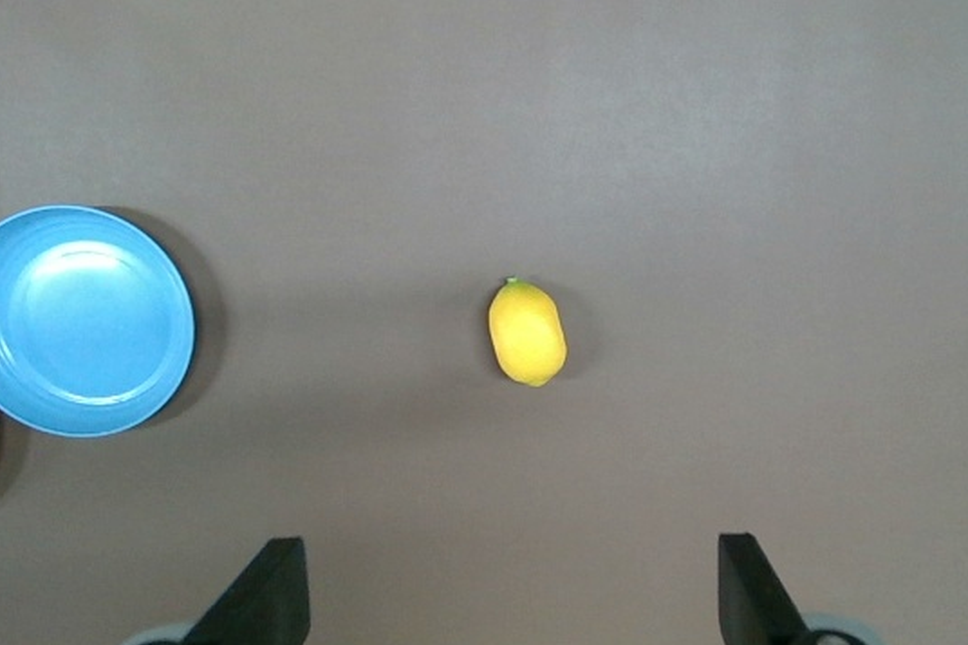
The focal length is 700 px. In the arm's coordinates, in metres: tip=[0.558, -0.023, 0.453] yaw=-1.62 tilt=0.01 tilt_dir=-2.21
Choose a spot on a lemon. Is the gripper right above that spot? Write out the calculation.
Lemon: pixel (526, 331)
Spot straight below the gripper: (537, 303)
Offset right in the image ≈ -0.010 m
Offset up in the image ≈ -0.022 m
Image right, in the arm's axes = (cos(yaw), sin(yaw)) = (cos(-1.62), sin(-1.62)) = (-0.049, -0.999)
Image up, in the arm's axes = (-sin(yaw), cos(yaw)) = (0.999, -0.049)
Move = offset right × image right + offset up × image up = -0.010 × (-0.049, -0.999) + (-0.022) × (0.999, -0.049) = (-0.021, 0.011) m
Goal = tip + move = (0.558, -0.023) + (-0.021, 0.011) = (0.537, -0.012) m
Length of the move = √((-0.021)² + 0.011²) = 0.024 m
Lined up (within 0.02 m)? 0.024 ≥ 0.02, so no
